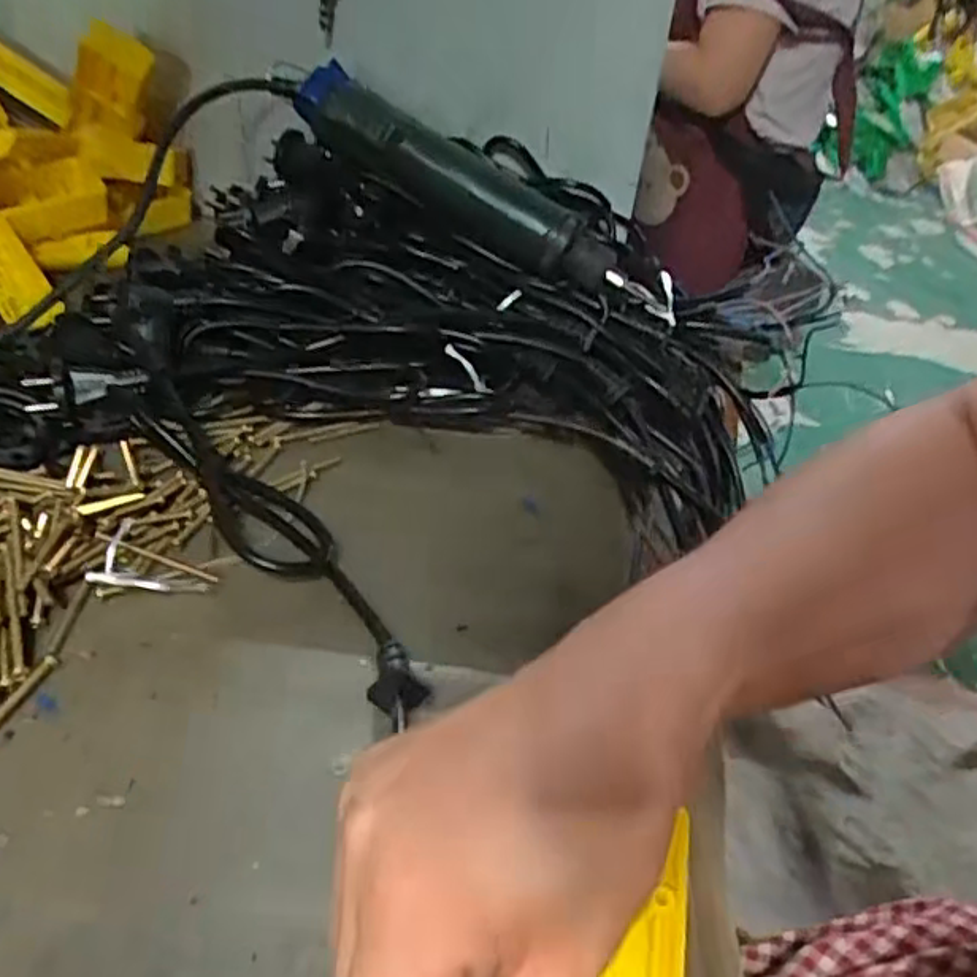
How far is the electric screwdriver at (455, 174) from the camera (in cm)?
56.1
